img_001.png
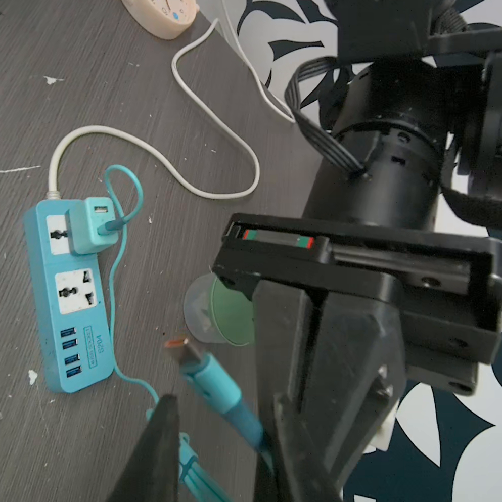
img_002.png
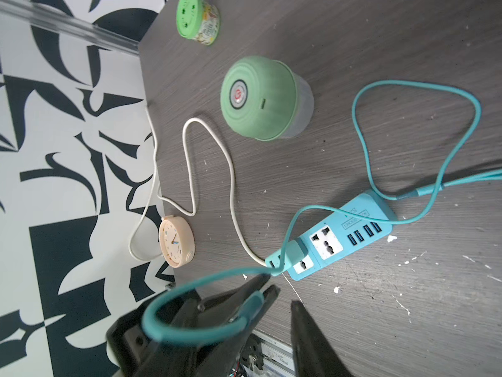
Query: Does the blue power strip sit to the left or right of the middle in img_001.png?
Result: left
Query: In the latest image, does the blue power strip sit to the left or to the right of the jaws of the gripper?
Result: right
